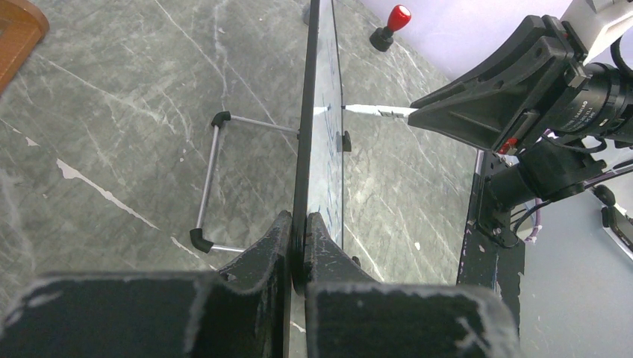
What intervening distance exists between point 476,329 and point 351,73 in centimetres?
52.9

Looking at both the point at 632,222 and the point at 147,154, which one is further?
the point at 632,222

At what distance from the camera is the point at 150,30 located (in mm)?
371

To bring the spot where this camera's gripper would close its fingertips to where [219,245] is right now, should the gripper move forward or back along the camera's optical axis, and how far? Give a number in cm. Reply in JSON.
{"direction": "forward", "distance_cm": 15.2}

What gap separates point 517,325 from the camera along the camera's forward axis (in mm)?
440

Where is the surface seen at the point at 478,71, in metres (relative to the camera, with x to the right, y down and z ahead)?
(0.141, -0.095, 0.277)

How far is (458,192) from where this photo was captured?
1.696ft

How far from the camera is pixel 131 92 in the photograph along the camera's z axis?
1.067ft

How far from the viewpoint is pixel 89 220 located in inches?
10.21

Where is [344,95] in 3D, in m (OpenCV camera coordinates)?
(0.044, -0.129, 0.488)

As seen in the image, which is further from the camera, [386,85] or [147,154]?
[386,85]

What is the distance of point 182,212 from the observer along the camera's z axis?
29.8 centimetres

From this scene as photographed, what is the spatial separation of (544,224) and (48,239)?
723 millimetres

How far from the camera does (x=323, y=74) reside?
20.0 centimetres

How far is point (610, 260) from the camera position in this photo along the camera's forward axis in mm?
656

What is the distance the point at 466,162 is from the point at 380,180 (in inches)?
8.70

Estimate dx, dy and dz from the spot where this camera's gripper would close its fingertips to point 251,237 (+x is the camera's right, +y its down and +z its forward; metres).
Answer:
(-0.057, 0.039, 0.170)

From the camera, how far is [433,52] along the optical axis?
2.341 ft

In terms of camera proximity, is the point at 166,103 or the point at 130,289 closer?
the point at 130,289

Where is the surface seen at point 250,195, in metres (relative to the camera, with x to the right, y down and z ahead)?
(-0.069, 0.015, 0.339)

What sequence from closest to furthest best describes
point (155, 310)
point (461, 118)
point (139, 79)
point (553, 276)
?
1. point (155, 310)
2. point (461, 118)
3. point (139, 79)
4. point (553, 276)

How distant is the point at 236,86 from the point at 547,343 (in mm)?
554

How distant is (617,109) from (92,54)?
1.557ft

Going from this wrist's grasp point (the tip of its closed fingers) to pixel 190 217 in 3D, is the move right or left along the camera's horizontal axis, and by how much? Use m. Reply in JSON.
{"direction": "left", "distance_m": 0.110}

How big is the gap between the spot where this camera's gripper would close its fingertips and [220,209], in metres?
0.189

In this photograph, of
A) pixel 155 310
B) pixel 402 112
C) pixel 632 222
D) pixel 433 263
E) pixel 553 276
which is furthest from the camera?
pixel 632 222

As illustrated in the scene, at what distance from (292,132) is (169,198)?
0.170 m
